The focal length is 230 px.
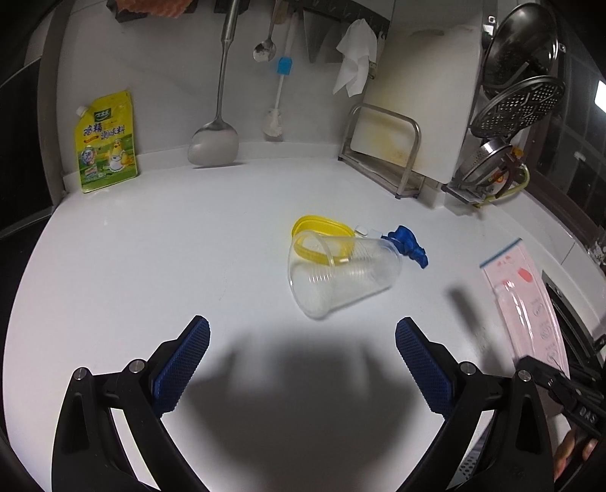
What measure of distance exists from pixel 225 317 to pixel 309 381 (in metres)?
0.085

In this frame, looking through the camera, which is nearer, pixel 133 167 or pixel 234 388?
pixel 234 388

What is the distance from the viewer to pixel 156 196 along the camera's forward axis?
0.987 ft

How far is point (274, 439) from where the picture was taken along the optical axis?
0.113 metres

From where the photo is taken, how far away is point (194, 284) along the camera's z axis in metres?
0.197

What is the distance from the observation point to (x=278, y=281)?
220mm

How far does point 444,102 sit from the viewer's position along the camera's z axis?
31.1 centimetres

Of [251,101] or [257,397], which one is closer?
[257,397]

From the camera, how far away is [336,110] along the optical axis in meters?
0.488

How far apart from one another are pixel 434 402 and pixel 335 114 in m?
0.589

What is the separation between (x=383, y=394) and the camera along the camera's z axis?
5.75 inches

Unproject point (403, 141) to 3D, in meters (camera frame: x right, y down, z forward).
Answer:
(0.203, -0.226, 0.399)

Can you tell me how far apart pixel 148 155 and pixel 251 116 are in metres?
0.222

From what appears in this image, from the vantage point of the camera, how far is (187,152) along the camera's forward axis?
0.386 metres

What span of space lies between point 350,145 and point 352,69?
206 mm

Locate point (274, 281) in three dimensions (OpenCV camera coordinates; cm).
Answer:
(-2.8, 2.7, 21.9)

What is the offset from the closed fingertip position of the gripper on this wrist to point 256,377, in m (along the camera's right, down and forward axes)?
(-0.032, 0.053, 0.015)

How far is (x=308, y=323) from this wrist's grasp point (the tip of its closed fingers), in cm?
6.4

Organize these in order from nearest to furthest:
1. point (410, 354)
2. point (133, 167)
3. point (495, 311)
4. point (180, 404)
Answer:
point (410, 354), point (180, 404), point (495, 311), point (133, 167)

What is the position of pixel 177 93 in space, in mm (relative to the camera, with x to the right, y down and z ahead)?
(-230, -294, 304)

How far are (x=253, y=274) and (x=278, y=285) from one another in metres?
0.027

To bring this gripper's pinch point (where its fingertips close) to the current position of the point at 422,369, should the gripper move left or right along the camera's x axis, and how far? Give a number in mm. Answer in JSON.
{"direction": "right", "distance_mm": 49}

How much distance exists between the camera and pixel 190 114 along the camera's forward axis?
0.345 m

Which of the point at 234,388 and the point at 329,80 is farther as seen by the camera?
the point at 329,80

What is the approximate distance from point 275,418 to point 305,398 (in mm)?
26

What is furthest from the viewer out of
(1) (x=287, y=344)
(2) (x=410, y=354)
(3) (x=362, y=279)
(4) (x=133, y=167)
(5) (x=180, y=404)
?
(4) (x=133, y=167)

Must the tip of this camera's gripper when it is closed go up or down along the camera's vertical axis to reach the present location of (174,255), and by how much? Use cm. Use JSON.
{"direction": "up", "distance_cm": 3.3}
